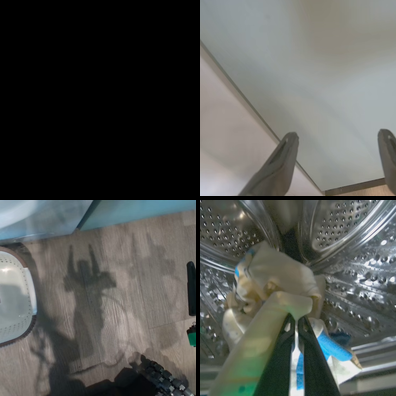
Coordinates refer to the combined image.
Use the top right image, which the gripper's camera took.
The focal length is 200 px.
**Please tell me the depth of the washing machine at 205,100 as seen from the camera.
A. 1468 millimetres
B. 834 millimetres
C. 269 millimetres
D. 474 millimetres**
C

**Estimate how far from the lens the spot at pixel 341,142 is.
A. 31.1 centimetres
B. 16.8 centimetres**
A

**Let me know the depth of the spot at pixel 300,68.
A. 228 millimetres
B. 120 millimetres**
A

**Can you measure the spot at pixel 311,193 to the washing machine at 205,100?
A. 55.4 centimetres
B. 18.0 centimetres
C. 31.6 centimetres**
C

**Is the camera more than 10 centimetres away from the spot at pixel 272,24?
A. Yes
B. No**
A

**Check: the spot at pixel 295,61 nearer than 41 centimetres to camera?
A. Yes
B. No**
A

